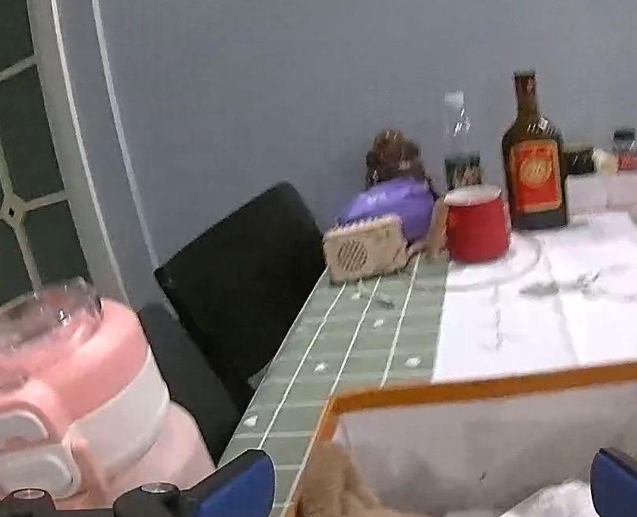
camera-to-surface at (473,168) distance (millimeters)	936
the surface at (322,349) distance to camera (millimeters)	659
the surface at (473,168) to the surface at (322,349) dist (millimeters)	445
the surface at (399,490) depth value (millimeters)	363
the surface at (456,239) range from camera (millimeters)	802
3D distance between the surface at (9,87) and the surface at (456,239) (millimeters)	1187
